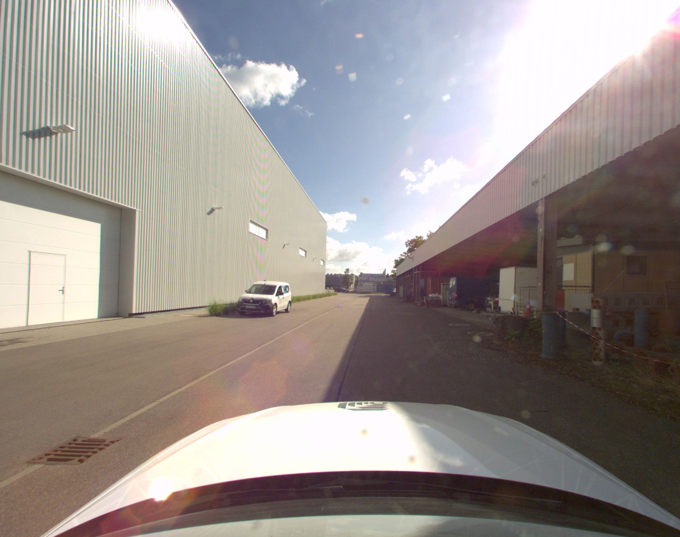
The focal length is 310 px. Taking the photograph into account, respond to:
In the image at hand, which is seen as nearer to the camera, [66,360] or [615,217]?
[66,360]

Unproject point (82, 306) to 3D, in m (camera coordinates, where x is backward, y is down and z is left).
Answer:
(-11.56, 1.37, 9.25)

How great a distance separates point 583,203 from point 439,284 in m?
15.5

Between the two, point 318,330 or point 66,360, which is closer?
point 66,360

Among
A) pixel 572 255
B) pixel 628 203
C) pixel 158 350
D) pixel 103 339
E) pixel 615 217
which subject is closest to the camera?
pixel 158 350

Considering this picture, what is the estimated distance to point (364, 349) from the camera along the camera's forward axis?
24.7ft

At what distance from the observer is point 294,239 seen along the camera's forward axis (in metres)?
37.9

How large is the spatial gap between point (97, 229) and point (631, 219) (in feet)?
76.2

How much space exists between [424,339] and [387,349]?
1.89 m

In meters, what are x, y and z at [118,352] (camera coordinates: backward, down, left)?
(-7.10, 1.90, 4.97)

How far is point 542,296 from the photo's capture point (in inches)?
305

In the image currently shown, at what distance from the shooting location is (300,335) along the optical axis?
10.0 meters

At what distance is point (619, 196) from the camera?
11.4 m

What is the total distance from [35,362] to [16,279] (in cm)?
528

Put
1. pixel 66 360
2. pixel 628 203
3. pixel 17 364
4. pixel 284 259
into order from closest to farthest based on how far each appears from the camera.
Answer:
pixel 17 364
pixel 66 360
pixel 628 203
pixel 284 259

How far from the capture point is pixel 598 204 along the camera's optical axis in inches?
496

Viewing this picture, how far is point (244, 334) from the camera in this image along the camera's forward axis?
33.5 feet

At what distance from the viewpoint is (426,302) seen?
23.6 m

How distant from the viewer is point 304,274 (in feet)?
143

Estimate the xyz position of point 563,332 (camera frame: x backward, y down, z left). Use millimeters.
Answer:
(-7279, 1590, -5650)

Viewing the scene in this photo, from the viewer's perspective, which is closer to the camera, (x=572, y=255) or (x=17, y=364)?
(x=17, y=364)

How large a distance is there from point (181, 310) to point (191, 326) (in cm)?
577

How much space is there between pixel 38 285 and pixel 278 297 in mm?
8864
